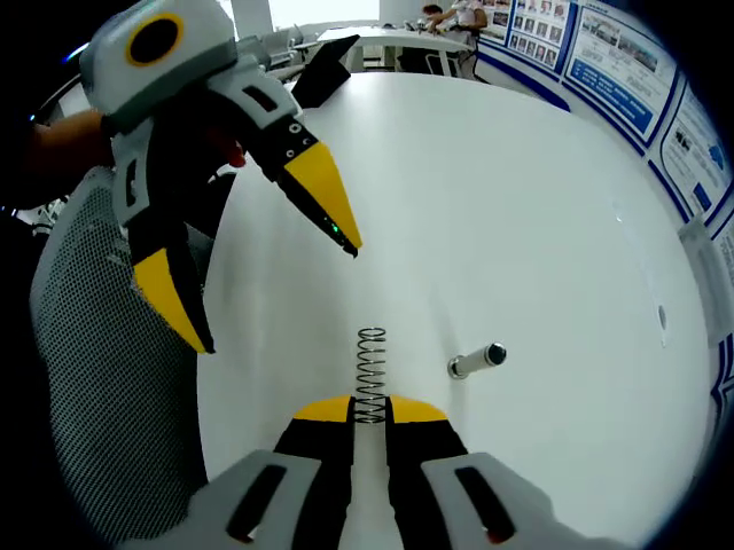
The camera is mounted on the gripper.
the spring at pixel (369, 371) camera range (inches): 6.1
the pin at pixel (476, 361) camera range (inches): 4.4
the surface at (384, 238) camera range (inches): 8.0
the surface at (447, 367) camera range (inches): 6.1
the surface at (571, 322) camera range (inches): 6.5
